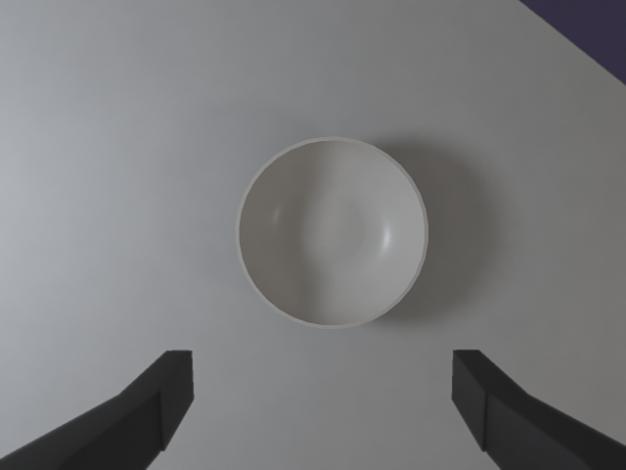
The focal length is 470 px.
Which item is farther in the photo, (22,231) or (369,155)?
(22,231)

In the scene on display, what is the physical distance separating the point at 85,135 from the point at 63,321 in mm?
170

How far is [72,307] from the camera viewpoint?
431 millimetres

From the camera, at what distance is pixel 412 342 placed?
0.425 meters

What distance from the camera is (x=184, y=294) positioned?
42.7 cm

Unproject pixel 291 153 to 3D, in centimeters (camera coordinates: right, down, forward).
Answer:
(-1.7, -6.5, 37.5)

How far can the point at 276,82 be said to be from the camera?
40.7 cm

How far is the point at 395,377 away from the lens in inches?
16.89

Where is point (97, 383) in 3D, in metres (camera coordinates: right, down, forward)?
(-0.200, 0.137, 0.437)

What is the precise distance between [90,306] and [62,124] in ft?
0.539

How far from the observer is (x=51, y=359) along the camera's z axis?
0.437 m

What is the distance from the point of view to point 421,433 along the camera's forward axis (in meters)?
0.433

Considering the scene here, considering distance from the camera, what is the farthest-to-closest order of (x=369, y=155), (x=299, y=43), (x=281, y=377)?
(x=281, y=377) > (x=299, y=43) > (x=369, y=155)

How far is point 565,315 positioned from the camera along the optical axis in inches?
16.51

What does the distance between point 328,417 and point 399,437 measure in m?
0.068

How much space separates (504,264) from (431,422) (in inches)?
6.21

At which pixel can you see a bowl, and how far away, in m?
[332,232], 0.414 m

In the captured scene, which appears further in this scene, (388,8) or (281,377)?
(281,377)
